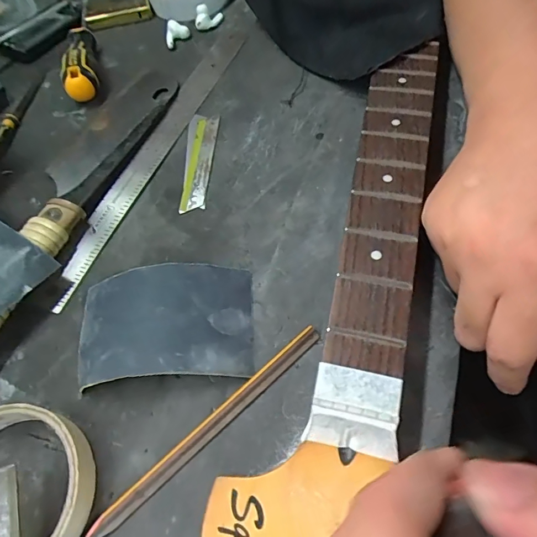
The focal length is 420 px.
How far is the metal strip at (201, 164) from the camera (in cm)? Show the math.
Endpoints: (205, 116), (188, 212)
Actual size ≈ 7.6 cm
Size in the image = sqrt((205 - 188)^2 + (212 - 116)^2) = 97 px
Depth = focal length * actual size / size in the image = 420 * 7.6 / 97 = 32.9 cm
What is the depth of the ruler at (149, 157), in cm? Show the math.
Endpoints: (240, 32), (52, 309)
Actual size ≈ 27.9 cm
Size in the image = sqrt((240 - 52)^2 + (309 - 32)^2) = 335 px
Depth = focal length * actual size / size in the image = 420 * 27.9 / 335 = 35.0 cm
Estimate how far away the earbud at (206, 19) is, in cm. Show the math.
Endpoints: (195, 17), (224, 17)
Actual size ≈ 2.9 cm
Size in the image = 224 - 195 = 29 px
Depth = focal length * actual size / size in the image = 420 * 2.9 / 29 = 42.0 cm
